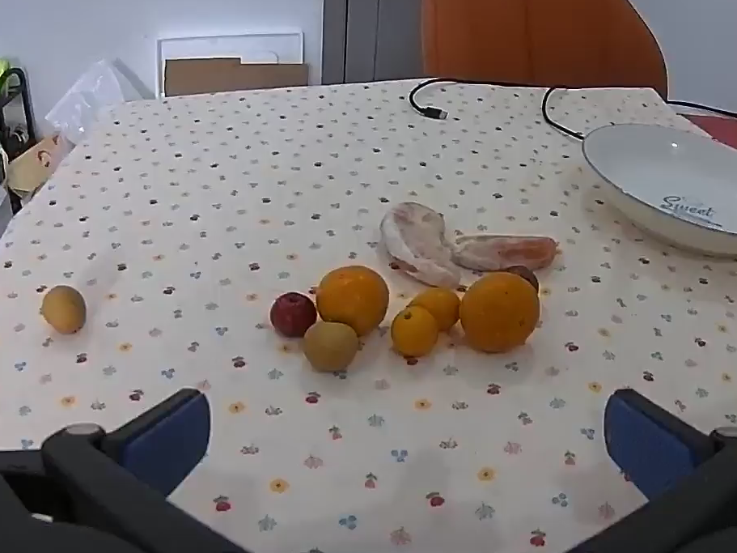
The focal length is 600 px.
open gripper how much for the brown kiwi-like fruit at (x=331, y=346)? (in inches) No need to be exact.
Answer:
Approximately 1 inch.
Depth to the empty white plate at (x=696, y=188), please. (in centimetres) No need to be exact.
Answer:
Its depth is about 52 centimetres.
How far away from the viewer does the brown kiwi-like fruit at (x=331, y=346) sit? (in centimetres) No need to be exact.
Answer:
30 centimetres or so.
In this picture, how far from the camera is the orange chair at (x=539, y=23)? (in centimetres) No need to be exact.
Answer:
It's roughly 91 centimetres from the lens.
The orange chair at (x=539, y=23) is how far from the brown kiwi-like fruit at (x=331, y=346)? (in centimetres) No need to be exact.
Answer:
Close to 77 centimetres.
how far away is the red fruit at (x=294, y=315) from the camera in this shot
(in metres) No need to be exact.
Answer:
0.32 metres or so.
